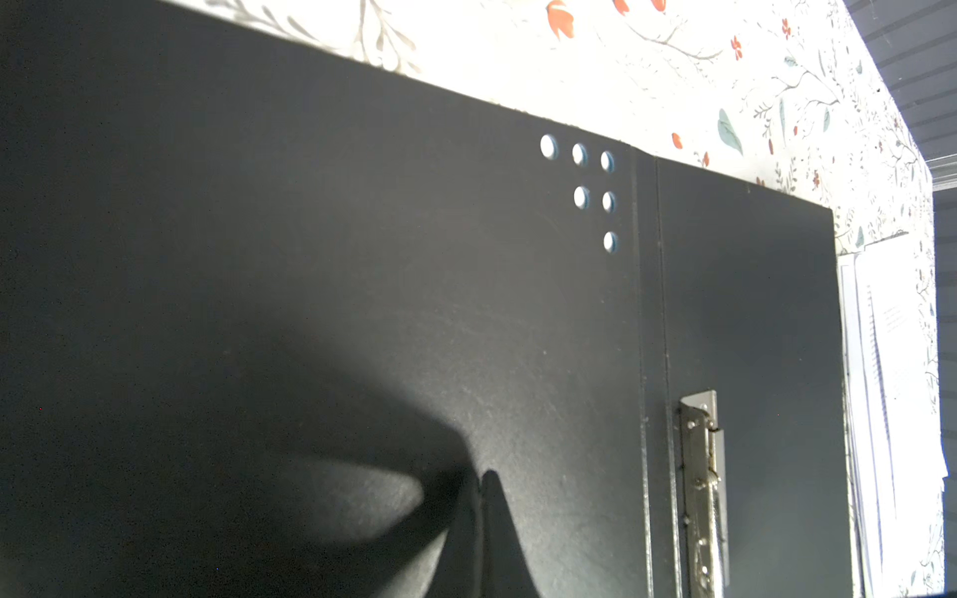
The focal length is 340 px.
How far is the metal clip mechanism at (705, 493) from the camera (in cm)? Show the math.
Real size ≈ 1.8 cm
Edge pixels: (683, 495), (724, 493)
Apparent size = sqrt((724 - 683)^2 + (495 - 493)^2) = 41 px
Distance = focal length * real size / apparent size = 340 * 1.8 / 41 = 14.9 cm
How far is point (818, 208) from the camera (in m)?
0.245
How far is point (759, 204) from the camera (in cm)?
20.1
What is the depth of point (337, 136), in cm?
8.3
